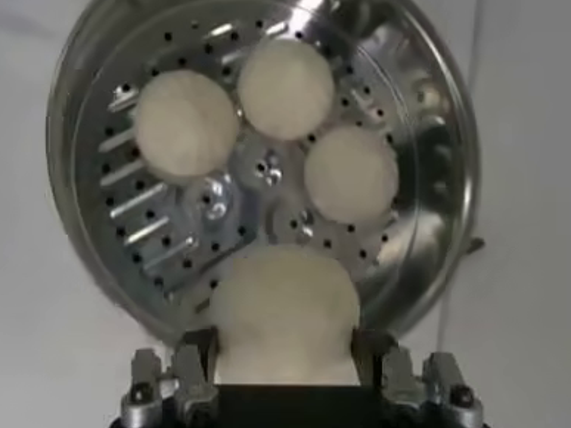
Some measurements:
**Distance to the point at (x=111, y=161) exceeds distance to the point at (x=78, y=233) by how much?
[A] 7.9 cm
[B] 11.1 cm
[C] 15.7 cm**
A

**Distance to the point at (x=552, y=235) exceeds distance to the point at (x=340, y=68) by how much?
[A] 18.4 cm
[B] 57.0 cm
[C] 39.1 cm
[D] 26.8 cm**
A

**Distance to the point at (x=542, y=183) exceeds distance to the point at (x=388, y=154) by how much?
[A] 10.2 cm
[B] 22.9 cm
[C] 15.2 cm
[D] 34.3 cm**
B

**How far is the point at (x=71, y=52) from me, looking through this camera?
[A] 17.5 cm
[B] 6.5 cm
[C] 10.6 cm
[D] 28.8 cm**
D

